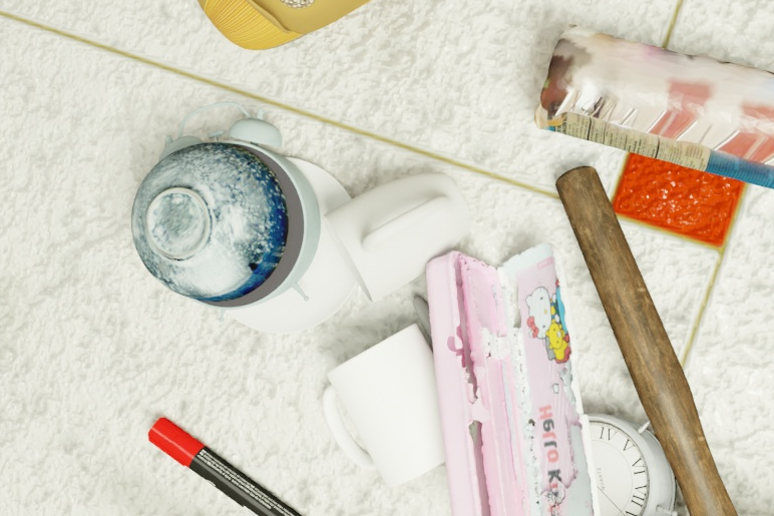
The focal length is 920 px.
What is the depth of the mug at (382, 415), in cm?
66.5
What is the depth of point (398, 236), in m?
0.600
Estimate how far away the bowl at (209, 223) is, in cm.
63.3
